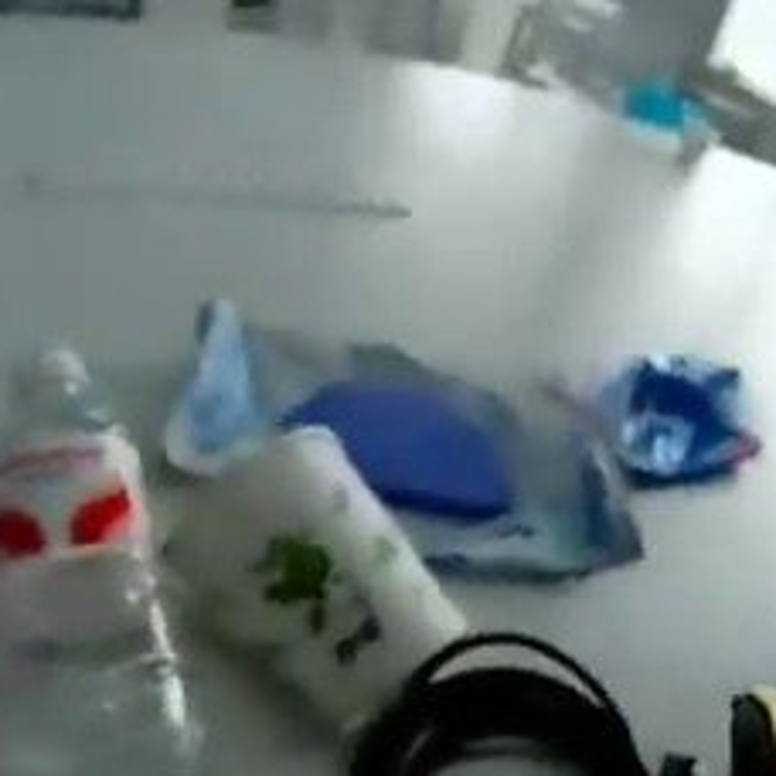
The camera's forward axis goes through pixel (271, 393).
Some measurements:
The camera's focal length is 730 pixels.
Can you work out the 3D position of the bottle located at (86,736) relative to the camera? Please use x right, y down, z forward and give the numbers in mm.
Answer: [-67, 95, 185]
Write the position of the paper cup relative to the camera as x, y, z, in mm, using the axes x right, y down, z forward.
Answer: [-6, 48, 208]
